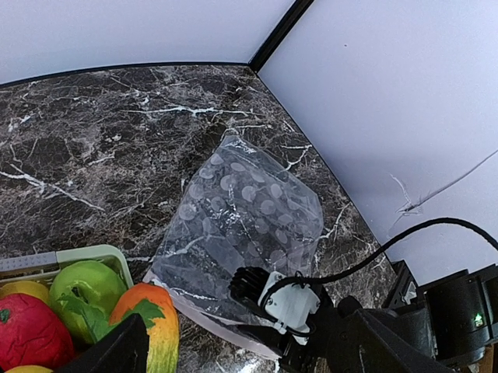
* **gripper-frame up/down to the food at (35, 338) (inches):** 1.8 down
* **L/R offset to the food at (35, 338) (inches):** 5.3 to the left
